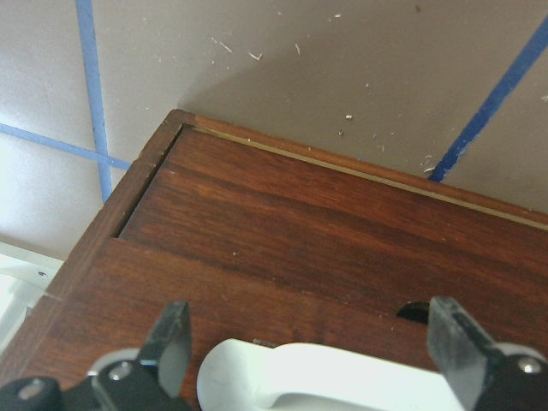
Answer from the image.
The gap from the gripper tips to the white bar handle near [326, 377] is around 4 cm.
